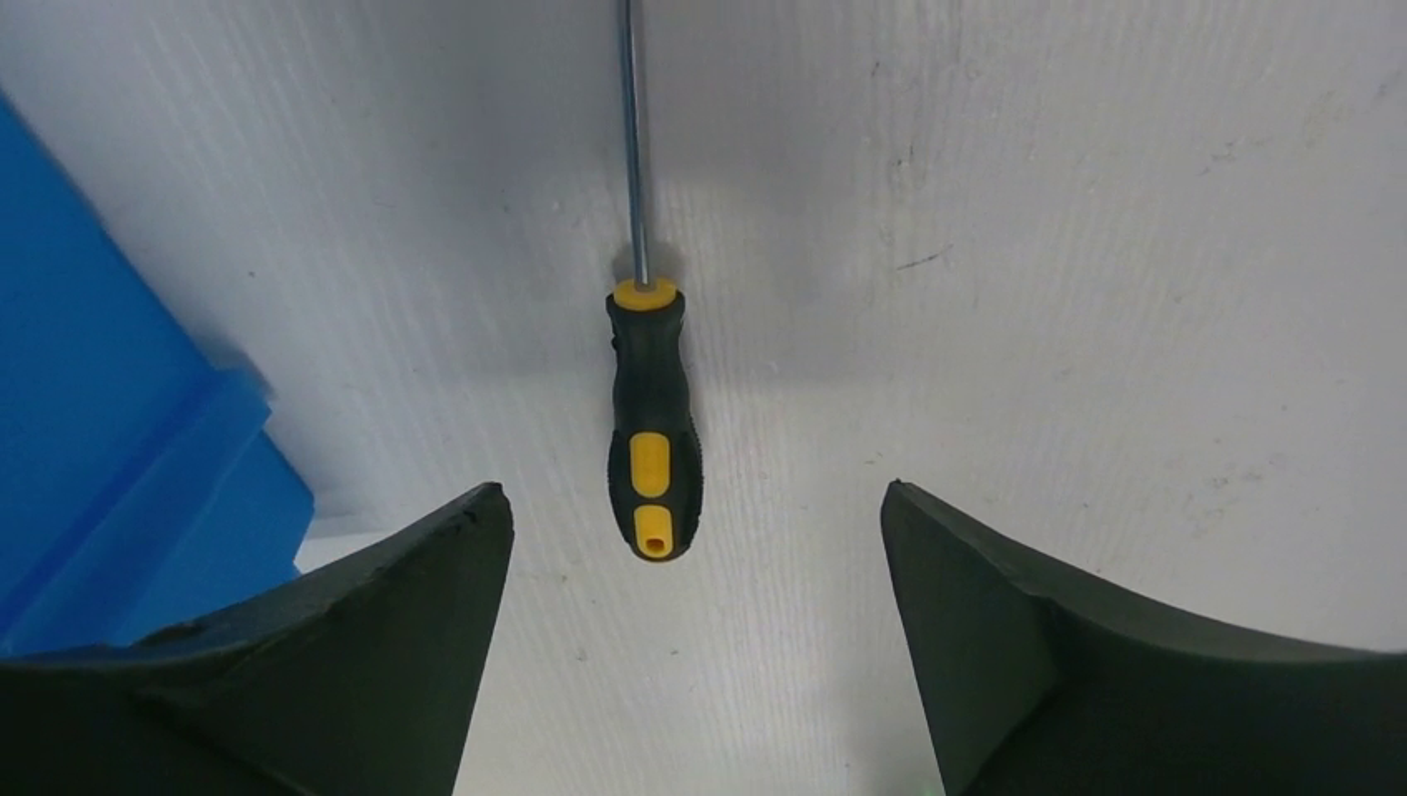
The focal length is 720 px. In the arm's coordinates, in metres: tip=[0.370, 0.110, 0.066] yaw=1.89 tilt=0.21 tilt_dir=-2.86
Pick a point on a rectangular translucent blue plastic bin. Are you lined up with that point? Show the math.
Rectangular translucent blue plastic bin: at (153, 496)
Where the gripper would land: (697, 358)
Offset right in the picture ≈ -0.119 m
Offset up in the picture ≈ -0.004 m
Picture right, in the arm's axes = (cos(yaw), sin(yaw)) = (cos(1.89), sin(1.89)) = (-0.314, 0.949)
Picture up, in the arm's axes = (-sin(yaw), cos(yaw)) = (-0.949, -0.314)
Move = offset right × picture right + offset up × picture up = -0.119 × (-0.314, 0.949) + (-0.004) × (-0.949, -0.314) = (0.041, -0.112) m
Goal = tip + move = (0.370, 0.110) + (0.041, -0.112) = (0.411, -0.002) m
Distance to move = √(0.041² + (-0.112)²) = 0.119 m
Lined up (within 0.02 m)? 0.119 ≥ 0.02, so no
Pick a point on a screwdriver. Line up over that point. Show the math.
Screwdriver: at (657, 460)
Where the gripper would land: (697, 358)
Offset right in the picture ≈ -0.010 m
Offset up in the picture ≈ -0.016 m
Picture right, in the arm's axes = (cos(yaw), sin(yaw)) = (cos(1.89), sin(1.89)) = (-0.314, 0.949)
Picture up, in the arm's axes = (-sin(yaw), cos(yaw)) = (-0.949, -0.314)
Move = offset right × picture right + offset up × picture up = -0.010 × (-0.314, 0.949) + (-0.016) × (-0.949, -0.314) = (0.018, -0.004) m
Goal = tip + move = (0.370, 0.110) + (0.018, -0.004) = (0.388, 0.106) m
Distance to move = √(0.018² + (-0.004)²) = 0.018 m
Already lined up (within 0.02 m)? 0.018 < 0.02, so yes
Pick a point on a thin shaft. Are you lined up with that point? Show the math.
Thin shaft: at (632, 92)
Where the gripper would land: (697, 358)
Offset right in the picture ≈ -0.012 m
Offset up in the picture ≈ 0.068 m
Picture right, in the arm's axes = (cos(yaw), sin(yaw)) = (cos(1.89), sin(1.89)) = (-0.314, 0.949)
Picture up, in the arm's axes = (-sin(yaw), cos(yaw)) = (-0.949, -0.314)
Move = offset right × picture right + offset up × picture up = -0.012 × (-0.314, 0.949) + 0.068 × (-0.949, -0.314) = (-0.061, -0.033) m
Goal = tip + move = (0.370, 0.110) + (-0.061, -0.033) = (0.309, 0.077) m
Distance to move = √((-0.061)² + (-0.033)²) = 0.069 m
Lined up (within 0.02 m)? 0.069 ≥ 0.02, so no
